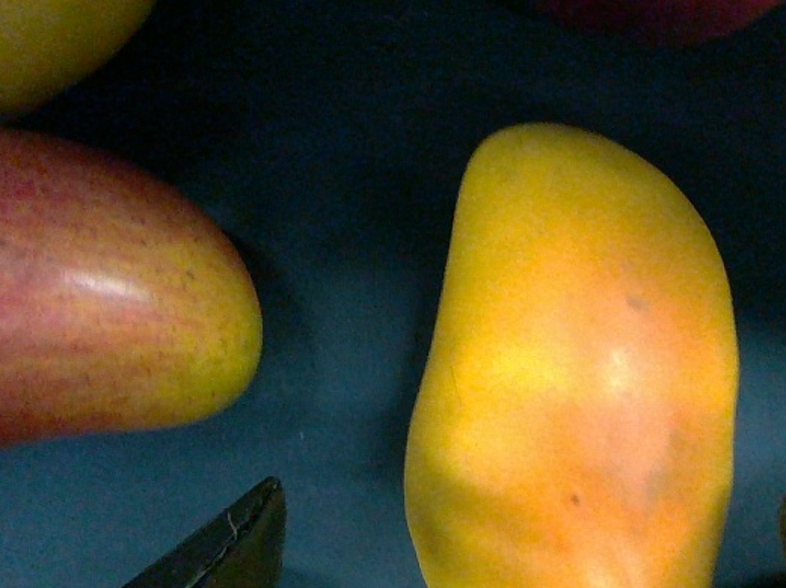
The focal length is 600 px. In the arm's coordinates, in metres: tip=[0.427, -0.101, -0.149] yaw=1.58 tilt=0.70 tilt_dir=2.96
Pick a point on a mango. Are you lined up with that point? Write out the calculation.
Mango: at (572, 379)
Where the gripper would land if it went straight down: (528, 503)
Gap right in the image ≈ 0.005 m
Gap up in the image ≈ 0.020 m
Image right, in the arm's axes = (cos(yaw), sin(yaw)) = (cos(1.58), sin(1.58)) = (-0.009, 1.000)
Image up, in the arm's axes = (-sin(yaw), cos(yaw)) = (-1.000, -0.009)
Move = gap right * image right + gap up * image up = 0.005 * (-0.009, 1.000) + 0.020 * (-1.000, -0.009) = (-0.020, 0.005) m
Goal = tip + move = (0.427, -0.101) + (-0.020, 0.005) = (0.407, -0.096) m
Distance to move = sqrt((-0.020)^2 + 0.005^2) = 0.021 m
Lined up (within 0.02 m)? 0.021 >= 0.02, so no
